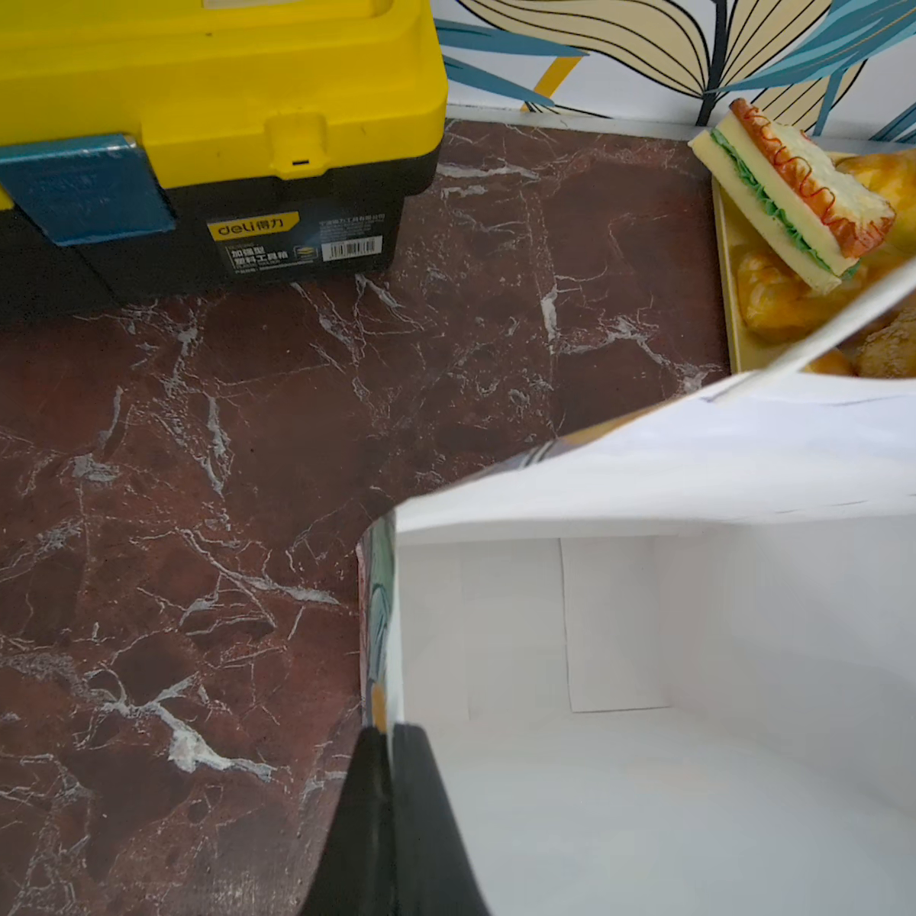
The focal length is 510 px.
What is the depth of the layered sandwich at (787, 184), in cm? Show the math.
Real size ≈ 14.0 cm
Edge pixels: (722, 120), (860, 256)
Apparent size = √((860 − 722)² + (256 − 120)²) = 194 px
Distance = focal length × real size ÷ apparent size = 510 × 14.0 ÷ 194 = 36.8 cm
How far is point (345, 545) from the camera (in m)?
0.353
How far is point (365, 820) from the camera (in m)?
0.070
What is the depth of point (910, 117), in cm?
46.2
